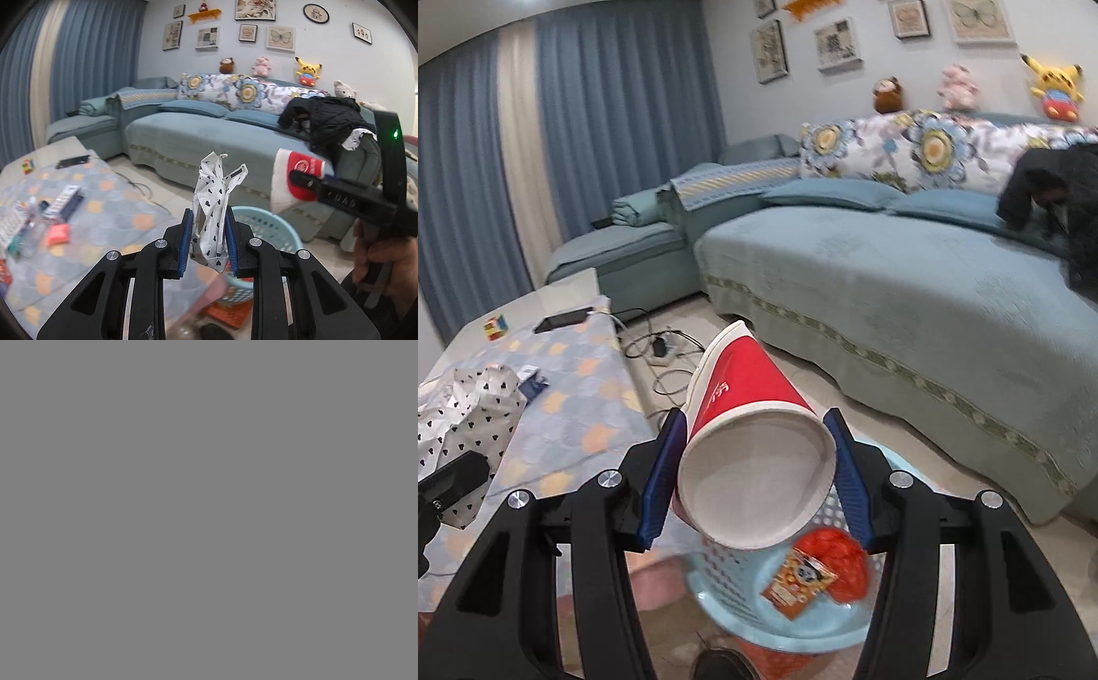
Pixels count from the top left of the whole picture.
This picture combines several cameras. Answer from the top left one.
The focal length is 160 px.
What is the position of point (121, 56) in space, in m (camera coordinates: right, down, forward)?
(-1.369, -1.826, 1.752)

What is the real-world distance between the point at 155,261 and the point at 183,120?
1.084 metres

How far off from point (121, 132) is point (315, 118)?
1508 mm

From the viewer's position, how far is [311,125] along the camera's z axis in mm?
715

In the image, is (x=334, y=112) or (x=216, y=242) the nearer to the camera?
(x=216, y=242)

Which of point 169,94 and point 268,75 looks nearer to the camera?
point 268,75

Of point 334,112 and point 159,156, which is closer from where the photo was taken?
point 334,112

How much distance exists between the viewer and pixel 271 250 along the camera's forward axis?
6.9 cm

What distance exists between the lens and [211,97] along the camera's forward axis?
1.314 m

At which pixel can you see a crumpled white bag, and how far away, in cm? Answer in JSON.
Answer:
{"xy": [213, 209], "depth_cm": 11.1}

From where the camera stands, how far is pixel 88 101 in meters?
1.252

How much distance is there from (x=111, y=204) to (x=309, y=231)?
868mm

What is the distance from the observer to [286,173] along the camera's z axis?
197mm

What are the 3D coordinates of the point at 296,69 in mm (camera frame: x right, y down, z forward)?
(809, -956, 1096)

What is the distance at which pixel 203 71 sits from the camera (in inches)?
62.34

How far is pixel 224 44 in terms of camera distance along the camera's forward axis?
1334 millimetres

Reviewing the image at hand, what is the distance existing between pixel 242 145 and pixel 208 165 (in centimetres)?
67.1

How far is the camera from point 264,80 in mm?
1137
